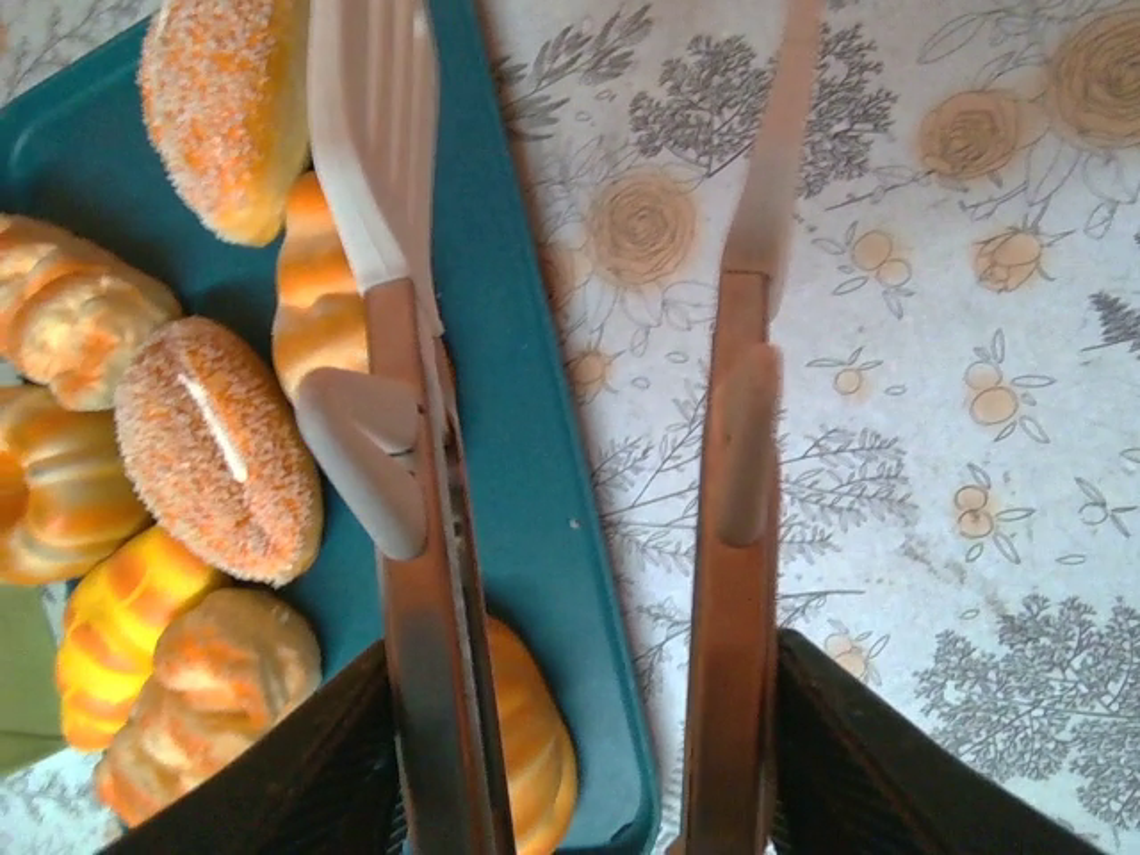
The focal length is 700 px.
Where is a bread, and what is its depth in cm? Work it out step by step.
Pixel: (219, 464)
Endpoints: (152, 337), (286, 583)
Size in pixels = √((286 − 152)² + (583 − 337)²) = 280 px
True size ≈ 10.8 cm
Depth = focal length × true size ÷ size in pixels = 700 × 10.8 ÷ 280 = 27.0 cm
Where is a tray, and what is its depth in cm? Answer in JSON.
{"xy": [81, 168], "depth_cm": 32.5}
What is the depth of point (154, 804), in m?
0.262
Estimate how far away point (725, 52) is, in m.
0.230
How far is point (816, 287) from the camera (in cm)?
22.5
